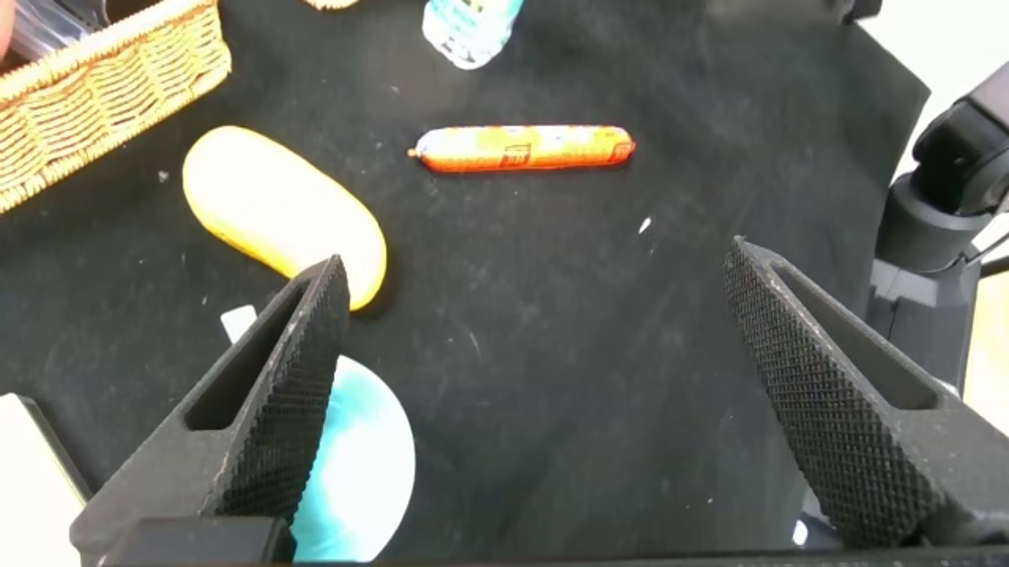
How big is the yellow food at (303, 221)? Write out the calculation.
Physical span ≈ 11.2 cm
Edges: (187, 155), (385, 269)
Span in the image = sqrt((385 - 187)^2 + (269 - 155)^2) = 228 px
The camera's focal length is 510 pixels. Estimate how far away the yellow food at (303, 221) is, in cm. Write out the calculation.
Distance from the camera = focal length * physical span / span in the image = 510 * 11.2 / 228 = 25.1 cm
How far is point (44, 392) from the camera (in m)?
0.224
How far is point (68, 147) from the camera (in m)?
0.252
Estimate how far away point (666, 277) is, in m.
0.370
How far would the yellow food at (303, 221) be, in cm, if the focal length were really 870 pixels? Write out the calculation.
Distance from the camera = focal length * physical span / span in the image = 870 * 11.2 / 228 = 42.7 cm
